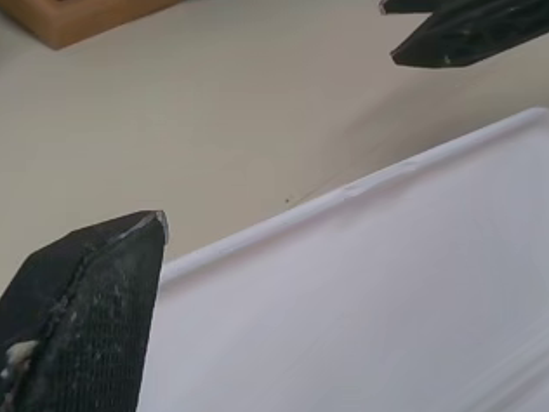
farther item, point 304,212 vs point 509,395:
Point 509,395
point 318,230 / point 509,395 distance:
4.4 in
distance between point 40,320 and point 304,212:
6.7 in
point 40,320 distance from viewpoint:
2.8 in
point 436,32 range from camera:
10.8 in
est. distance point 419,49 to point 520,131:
2.2 in
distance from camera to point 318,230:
9.6 in
